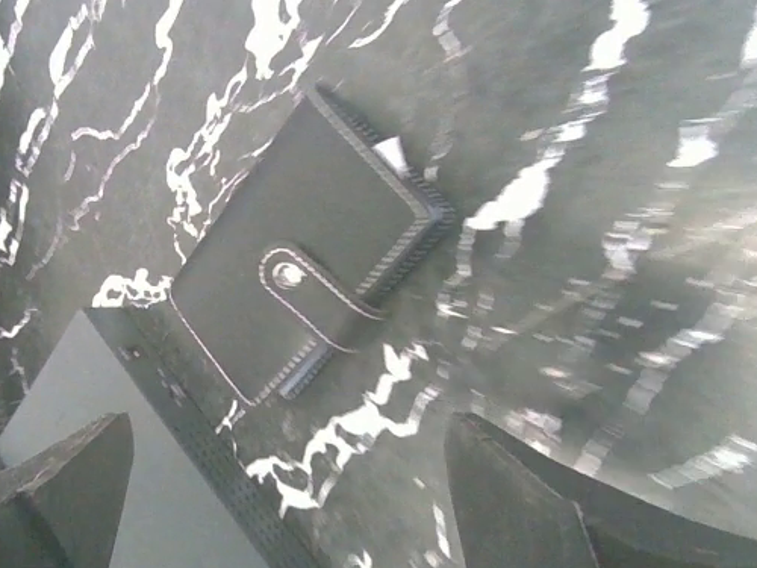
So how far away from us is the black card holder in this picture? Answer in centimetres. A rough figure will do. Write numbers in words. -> Twenty-three centimetres
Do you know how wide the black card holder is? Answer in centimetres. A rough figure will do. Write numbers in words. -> Ten centimetres
